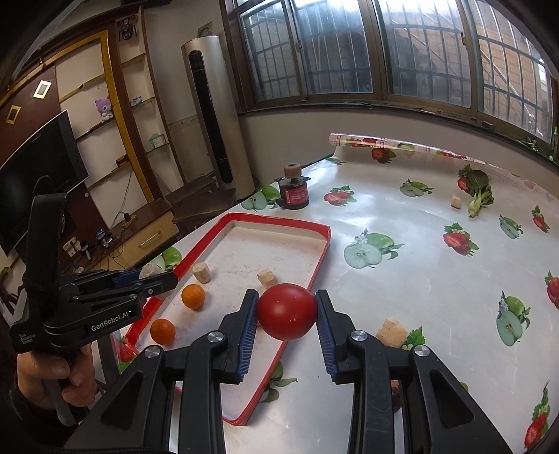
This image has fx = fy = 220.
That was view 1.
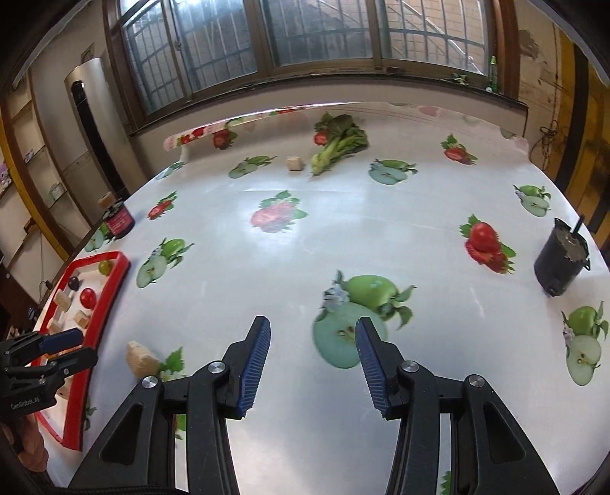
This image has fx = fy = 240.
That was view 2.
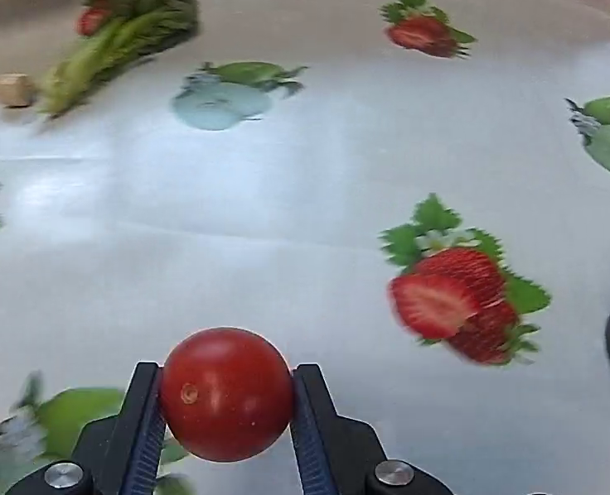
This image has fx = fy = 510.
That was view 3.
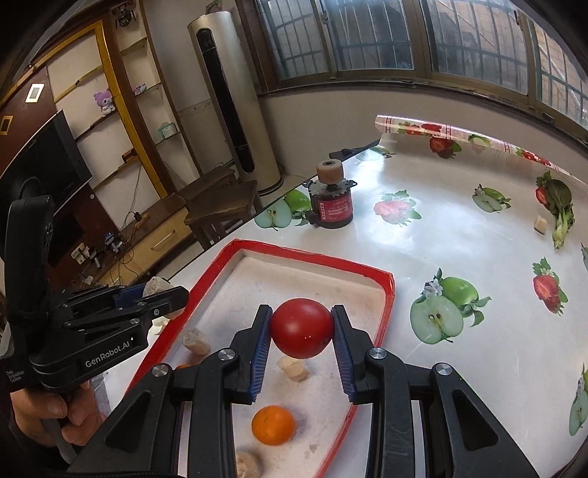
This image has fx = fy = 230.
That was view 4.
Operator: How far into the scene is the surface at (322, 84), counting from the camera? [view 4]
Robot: 122.2 cm
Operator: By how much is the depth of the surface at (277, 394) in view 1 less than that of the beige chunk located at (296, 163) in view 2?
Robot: 18.4 cm
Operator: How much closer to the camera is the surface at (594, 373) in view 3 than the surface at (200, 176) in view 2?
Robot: 25.9 cm
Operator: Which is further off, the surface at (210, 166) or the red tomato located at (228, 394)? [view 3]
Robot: the surface at (210, 166)
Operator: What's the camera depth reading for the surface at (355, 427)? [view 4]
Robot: 14.1 cm
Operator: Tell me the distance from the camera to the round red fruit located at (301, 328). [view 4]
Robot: 10.2 cm
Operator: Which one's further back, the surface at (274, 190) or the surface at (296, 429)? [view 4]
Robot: the surface at (274, 190)
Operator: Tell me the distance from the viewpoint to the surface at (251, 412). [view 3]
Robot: 10.2 cm
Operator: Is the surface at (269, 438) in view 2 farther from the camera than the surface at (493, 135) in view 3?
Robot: no
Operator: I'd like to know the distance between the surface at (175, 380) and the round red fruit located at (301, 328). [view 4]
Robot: 6.1 cm
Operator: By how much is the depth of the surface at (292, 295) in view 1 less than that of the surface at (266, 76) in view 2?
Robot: 92.8 cm
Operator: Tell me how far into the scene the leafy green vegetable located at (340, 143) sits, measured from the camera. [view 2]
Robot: 37.5 cm
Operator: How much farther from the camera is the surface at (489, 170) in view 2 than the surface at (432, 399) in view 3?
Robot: 14.2 cm
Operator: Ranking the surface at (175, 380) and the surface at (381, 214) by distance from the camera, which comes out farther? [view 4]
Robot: the surface at (381, 214)
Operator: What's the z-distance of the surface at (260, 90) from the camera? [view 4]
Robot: 159.2 cm
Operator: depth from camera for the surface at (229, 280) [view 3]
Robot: 21.1 cm
